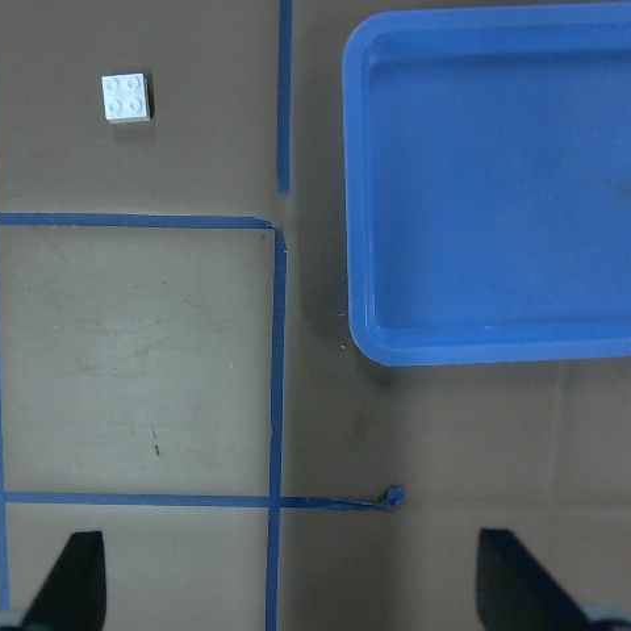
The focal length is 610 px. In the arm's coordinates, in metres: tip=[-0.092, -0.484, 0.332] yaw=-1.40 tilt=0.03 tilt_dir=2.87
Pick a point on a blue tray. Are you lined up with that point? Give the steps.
Blue tray: at (504, 128)
Spot straight below the gripper: (267, 332)
Gap right in the image ≈ 0.183 m
Gap up in the image ≈ 0.161 m
Image right, in the arm's axes = (cos(yaw), sin(yaw)) = (cos(-1.40), sin(-1.40)) = (0.170, -0.985)
Image up, in the arm's axes = (-sin(yaw), cos(yaw)) = (0.985, 0.170)
Move = gap right × image right + gap up × image up = 0.183 × (0.170, -0.985) + 0.161 × (0.985, 0.170) = (0.190, -0.153) m
New position = tip + move = (-0.092, -0.484) + (0.190, -0.153) = (0.098, -0.637) m
Distance to move = √(0.190² + (-0.153)²) = 0.244 m
Lined up (within 0.02 m)? 0.244 ≥ 0.02, so no
